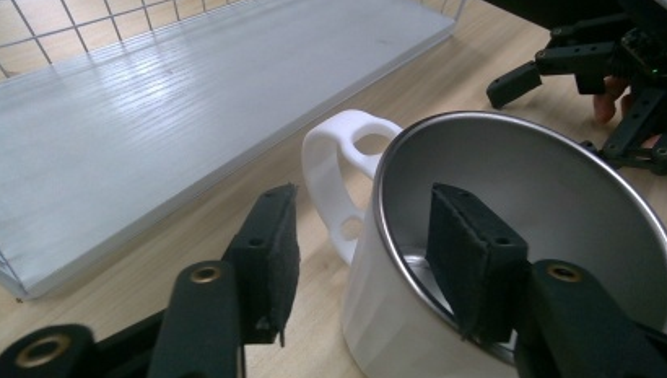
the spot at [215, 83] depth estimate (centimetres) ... 25
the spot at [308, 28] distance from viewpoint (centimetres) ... 31
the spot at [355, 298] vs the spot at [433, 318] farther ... spot at [355, 298]
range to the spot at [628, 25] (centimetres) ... 24
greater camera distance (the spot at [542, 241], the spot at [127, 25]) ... spot at [127, 25]
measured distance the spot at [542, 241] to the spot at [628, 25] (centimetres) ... 21
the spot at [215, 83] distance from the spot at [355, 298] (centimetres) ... 19
